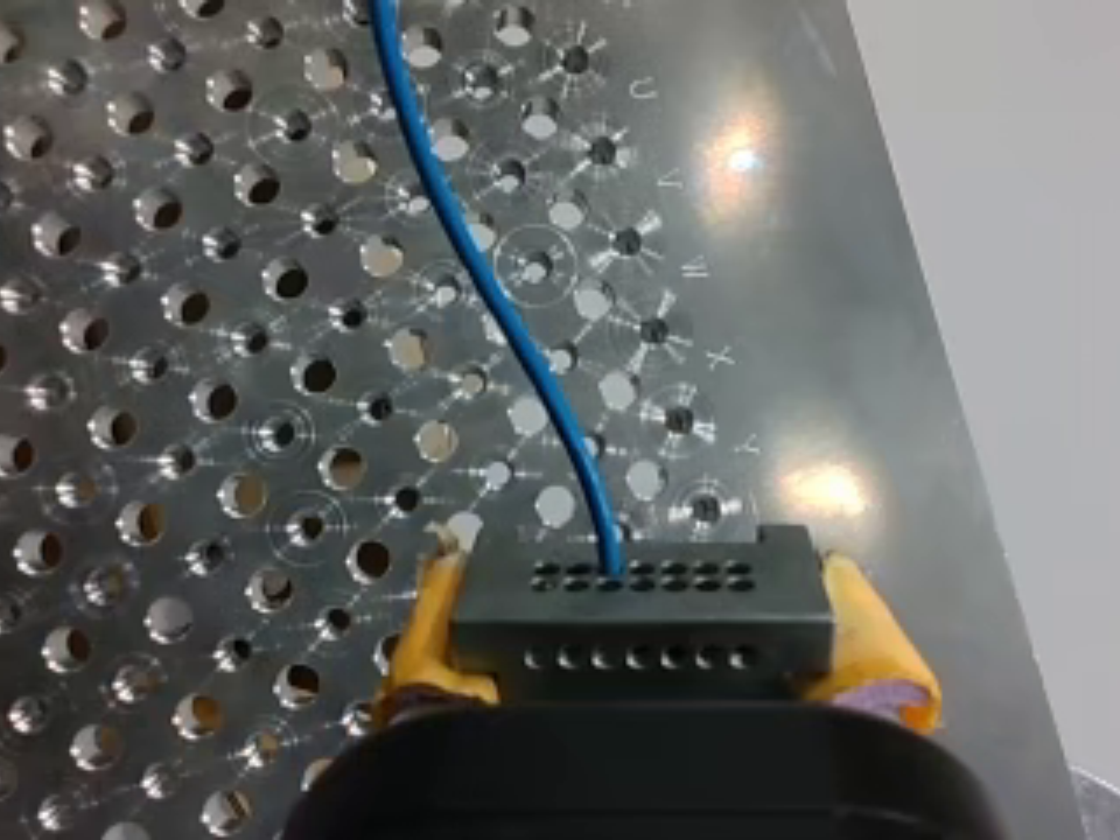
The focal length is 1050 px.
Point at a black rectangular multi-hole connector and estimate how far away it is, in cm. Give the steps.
Position in the image: (705, 628)
Edges: (456, 612), (827, 612)
Size in pixels = 827 - 456 = 371 px
True size ~ 3.7 cm
Distance from the camera = focal length * true size / size in pixels = 1050 * 3.7 / 371 = 10.5 cm
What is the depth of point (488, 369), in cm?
22.0
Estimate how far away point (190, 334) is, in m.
0.213
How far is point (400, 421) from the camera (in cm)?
21.7
